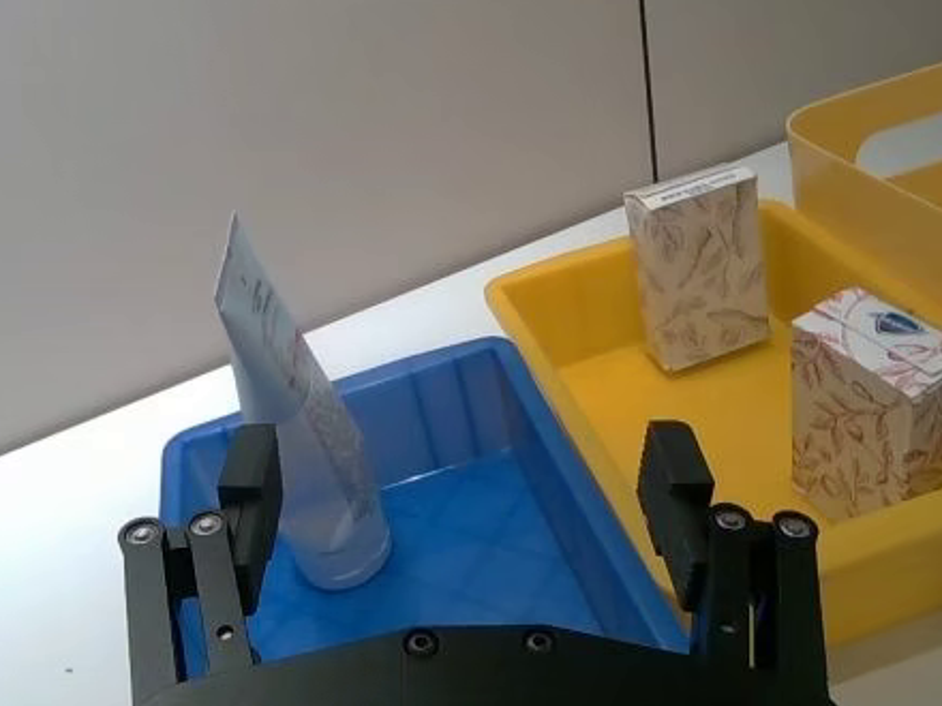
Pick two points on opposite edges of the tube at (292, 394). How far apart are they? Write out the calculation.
True size ≈ 15.3 cm
Edges: (234, 217), (355, 585)
Size in the image = √((355 - 234)² + (585 - 217)²) = 387 px
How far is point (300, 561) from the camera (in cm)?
33.1
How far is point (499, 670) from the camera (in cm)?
11.6
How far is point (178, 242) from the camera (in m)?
0.472
